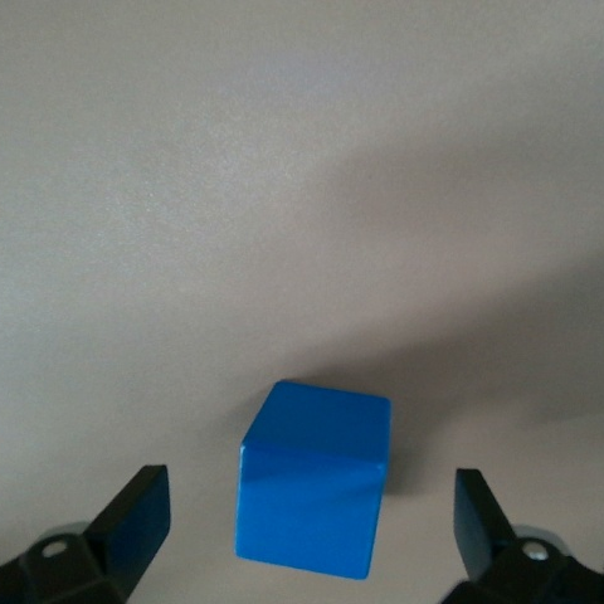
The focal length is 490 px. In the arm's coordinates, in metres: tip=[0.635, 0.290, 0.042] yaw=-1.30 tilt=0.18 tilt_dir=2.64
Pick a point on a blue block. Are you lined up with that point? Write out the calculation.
Blue block: at (313, 477)
Where the gripper would land: (317, 481)
Error right in the image: about 0.000 m
Error up in the image: about 0.004 m
Image right, in the arm's axes = (cos(yaw), sin(yaw)) = (cos(-1.30), sin(-1.30)) = (0.267, -0.964)
Image up, in the arm's axes = (-sin(yaw), cos(yaw)) = (0.964, 0.267)
Move = error right * image right + error up * image up = 0.000 * (0.267, -0.964) + 0.004 * (0.964, 0.267) = (0.004, 0.001) m
New position = tip + move = (0.635, 0.290) + (0.004, 0.001) = (0.639, 0.291) m
Distance to move = sqrt(0.004^2 + 0.001^2) = 0.004 m
Lined up (within 0.02 m)? 0.004 < 0.02, so yes
